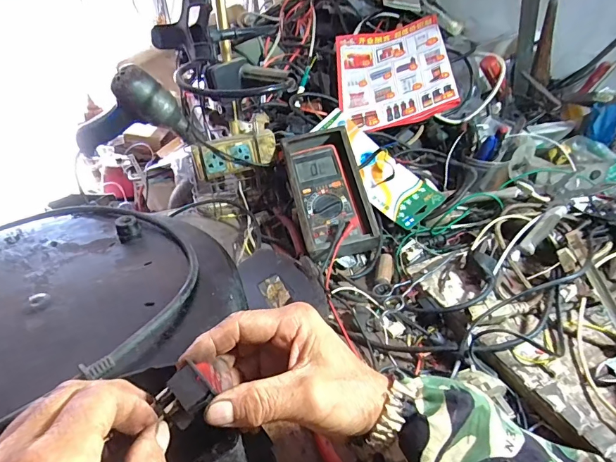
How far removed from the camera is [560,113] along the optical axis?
2.699ft

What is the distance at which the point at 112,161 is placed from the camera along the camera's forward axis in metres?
2.482

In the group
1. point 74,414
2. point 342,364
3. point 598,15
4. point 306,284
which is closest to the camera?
point 74,414

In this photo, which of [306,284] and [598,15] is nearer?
[306,284]

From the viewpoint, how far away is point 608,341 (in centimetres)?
42.4

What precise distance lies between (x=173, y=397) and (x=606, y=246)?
52.9 cm

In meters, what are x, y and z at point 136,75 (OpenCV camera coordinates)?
(-0.246, -0.224, 0.567)

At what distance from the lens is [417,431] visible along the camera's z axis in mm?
249

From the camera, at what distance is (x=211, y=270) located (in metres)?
0.383

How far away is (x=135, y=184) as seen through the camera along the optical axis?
6.984 ft

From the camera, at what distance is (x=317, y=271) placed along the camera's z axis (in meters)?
0.539

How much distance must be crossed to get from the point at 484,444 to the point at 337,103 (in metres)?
0.660

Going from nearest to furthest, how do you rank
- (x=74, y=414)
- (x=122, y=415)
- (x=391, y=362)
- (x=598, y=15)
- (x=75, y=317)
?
(x=74, y=414) < (x=122, y=415) < (x=75, y=317) < (x=391, y=362) < (x=598, y=15)

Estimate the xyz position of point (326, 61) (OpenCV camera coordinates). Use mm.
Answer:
(42, -390, 911)

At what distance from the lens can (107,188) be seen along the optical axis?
232.6 centimetres

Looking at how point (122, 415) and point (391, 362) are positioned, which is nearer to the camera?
point (122, 415)

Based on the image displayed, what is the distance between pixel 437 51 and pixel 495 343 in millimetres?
586

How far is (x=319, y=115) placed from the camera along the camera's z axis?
77.5cm

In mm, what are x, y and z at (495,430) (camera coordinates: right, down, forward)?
(122, 130, 258)

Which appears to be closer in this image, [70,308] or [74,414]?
[74,414]

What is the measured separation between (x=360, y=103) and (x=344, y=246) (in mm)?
352

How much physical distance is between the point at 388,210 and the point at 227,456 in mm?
463

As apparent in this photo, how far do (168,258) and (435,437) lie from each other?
0.286 meters
